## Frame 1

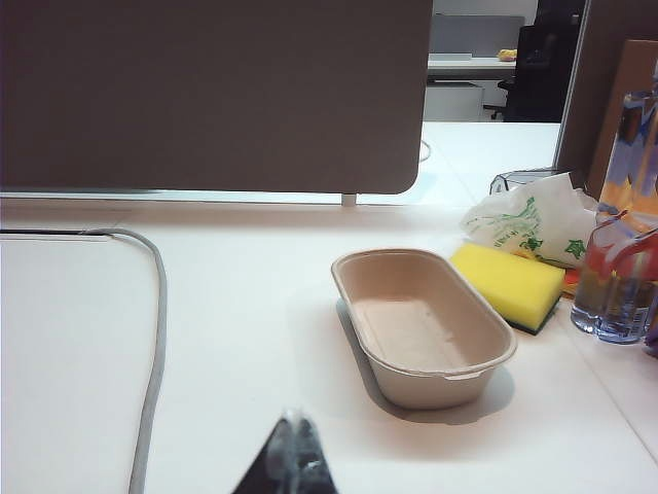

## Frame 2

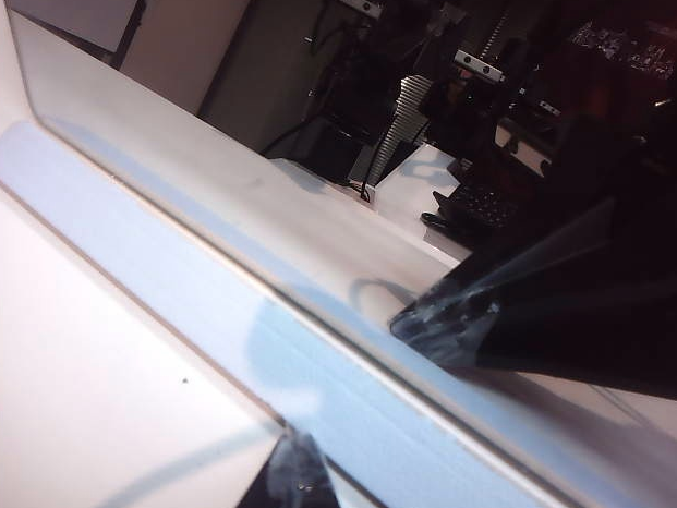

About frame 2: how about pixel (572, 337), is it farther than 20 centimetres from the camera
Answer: No
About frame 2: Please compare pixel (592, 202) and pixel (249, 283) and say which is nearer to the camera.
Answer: Pixel (592, 202)
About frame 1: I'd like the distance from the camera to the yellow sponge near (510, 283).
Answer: About 41.9 centimetres
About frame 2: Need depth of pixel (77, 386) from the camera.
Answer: About 11.1 centimetres
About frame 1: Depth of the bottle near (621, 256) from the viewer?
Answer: About 37.3 centimetres
